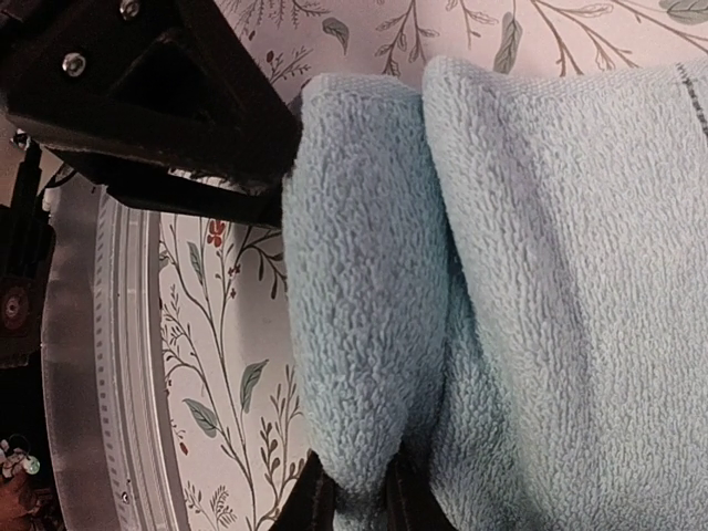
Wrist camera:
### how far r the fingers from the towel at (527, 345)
The fingertips are 5.3 cm from the towel at (527, 345).

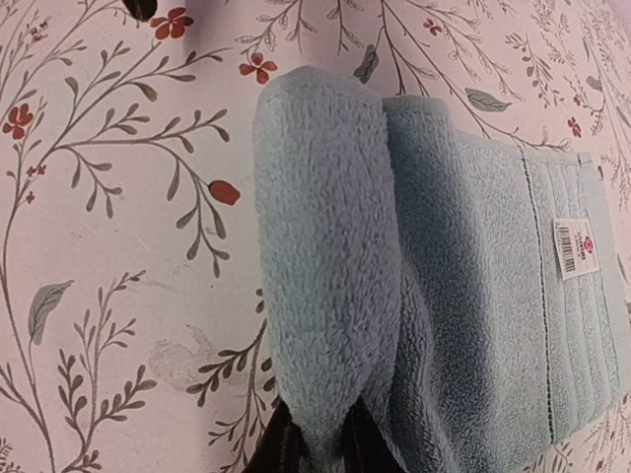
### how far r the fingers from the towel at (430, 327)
The fingertips are 4.4 cm from the towel at (430, 327).

